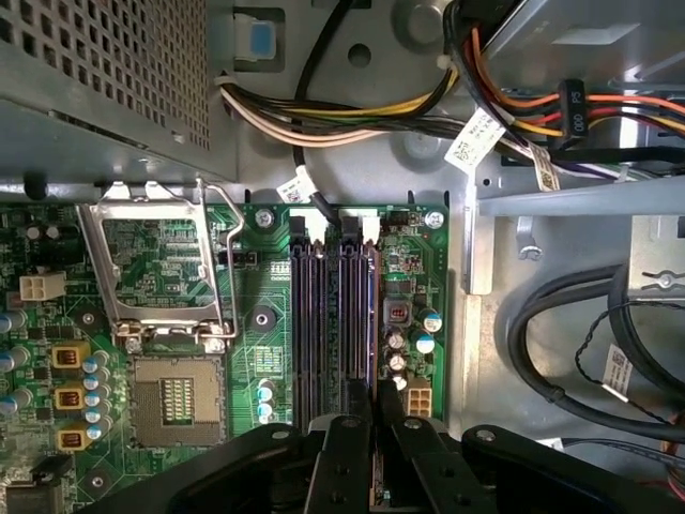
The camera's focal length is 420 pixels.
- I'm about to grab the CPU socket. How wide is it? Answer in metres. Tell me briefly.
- Edge to edge, the CPU socket spans 0.040m.
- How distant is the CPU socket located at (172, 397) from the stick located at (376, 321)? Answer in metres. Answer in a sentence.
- Measured point to point, the stick and the CPU socket are 0.097m apart.
